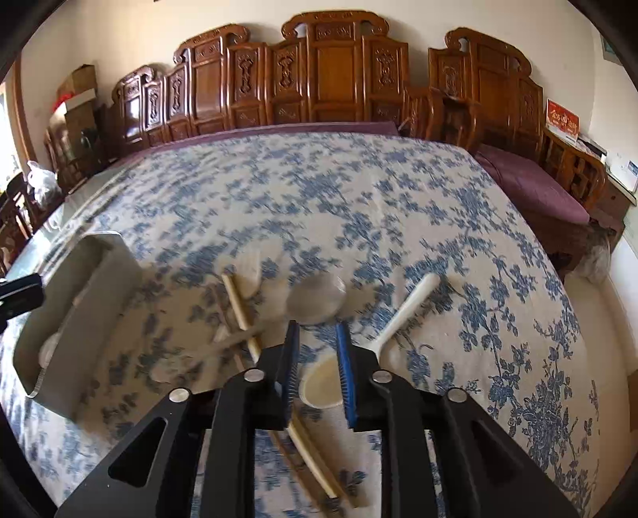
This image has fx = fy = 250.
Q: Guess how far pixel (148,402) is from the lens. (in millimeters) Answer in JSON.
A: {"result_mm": 137}
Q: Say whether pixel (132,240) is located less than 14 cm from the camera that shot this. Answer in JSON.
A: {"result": false}
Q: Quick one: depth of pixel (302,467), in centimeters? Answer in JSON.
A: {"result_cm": 11.3}
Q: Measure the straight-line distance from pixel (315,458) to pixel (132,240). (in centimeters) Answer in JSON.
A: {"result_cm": 35.4}
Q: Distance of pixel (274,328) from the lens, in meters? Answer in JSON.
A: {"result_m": 0.185}
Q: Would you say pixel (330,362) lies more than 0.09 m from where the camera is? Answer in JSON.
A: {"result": true}
